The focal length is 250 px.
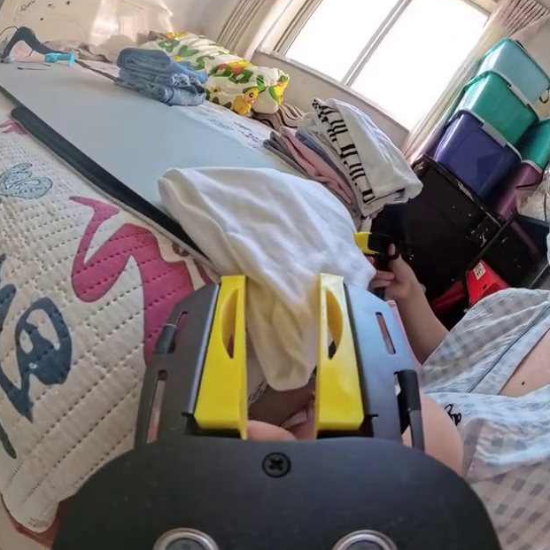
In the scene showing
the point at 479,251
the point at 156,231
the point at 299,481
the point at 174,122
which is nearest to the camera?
the point at 299,481

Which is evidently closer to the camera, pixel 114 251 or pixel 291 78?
pixel 114 251

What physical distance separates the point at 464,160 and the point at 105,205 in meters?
1.824

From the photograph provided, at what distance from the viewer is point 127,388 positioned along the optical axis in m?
0.132

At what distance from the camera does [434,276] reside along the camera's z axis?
146.6 centimetres

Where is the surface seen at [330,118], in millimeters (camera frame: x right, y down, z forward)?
(207, -587, 806)

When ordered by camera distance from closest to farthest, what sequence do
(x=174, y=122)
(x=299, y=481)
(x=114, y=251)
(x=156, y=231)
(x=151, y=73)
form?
1. (x=299, y=481)
2. (x=114, y=251)
3. (x=156, y=231)
4. (x=174, y=122)
5. (x=151, y=73)

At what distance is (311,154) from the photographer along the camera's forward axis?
2.970 feet

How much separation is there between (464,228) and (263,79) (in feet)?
5.932

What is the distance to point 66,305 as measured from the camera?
0.133m

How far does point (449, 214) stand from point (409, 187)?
27.52 inches

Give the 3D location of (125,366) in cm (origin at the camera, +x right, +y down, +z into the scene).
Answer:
(-9.6, 5.9, 13.7)

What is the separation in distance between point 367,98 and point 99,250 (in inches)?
101.53

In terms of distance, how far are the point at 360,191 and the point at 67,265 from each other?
0.886 metres

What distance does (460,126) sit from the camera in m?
1.133

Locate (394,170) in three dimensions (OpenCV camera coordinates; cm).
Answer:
(46.5, -40.6, 84.8)

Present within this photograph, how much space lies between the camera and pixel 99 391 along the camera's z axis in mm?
121

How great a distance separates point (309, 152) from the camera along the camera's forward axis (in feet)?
2.972

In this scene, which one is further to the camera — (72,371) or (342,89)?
(342,89)

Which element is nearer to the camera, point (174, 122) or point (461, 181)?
point (174, 122)

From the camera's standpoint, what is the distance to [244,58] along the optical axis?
2.008m

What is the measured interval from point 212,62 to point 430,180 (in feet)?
6.069

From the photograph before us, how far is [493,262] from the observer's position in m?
1.200
